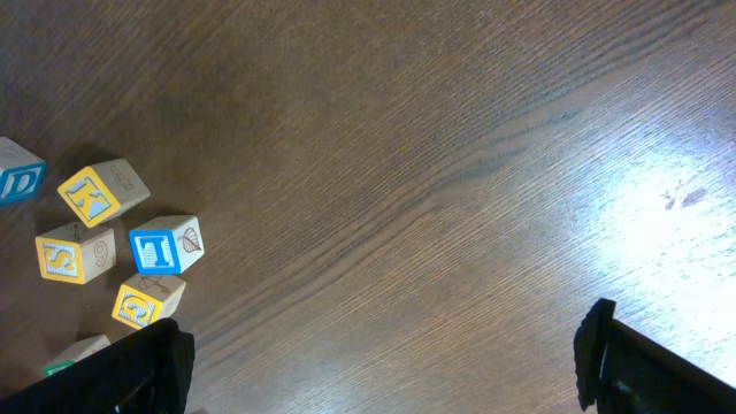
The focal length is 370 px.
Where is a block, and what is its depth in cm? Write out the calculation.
Position in the image: (104, 190)
Edge pixels: (87, 167), (118, 214)
Size in pixels = √((118 − 87)² + (214 − 167)²) = 56 px
Actual size ≈ 3.2 cm
Depth = focal length × actual size ÷ size in pixels = 370 × 3.2 ÷ 56 = 21.1 cm
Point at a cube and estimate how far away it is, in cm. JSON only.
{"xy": [167, 245], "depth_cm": 23.2}
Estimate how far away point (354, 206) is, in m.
0.248
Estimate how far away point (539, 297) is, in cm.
25.6
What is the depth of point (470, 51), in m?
0.216
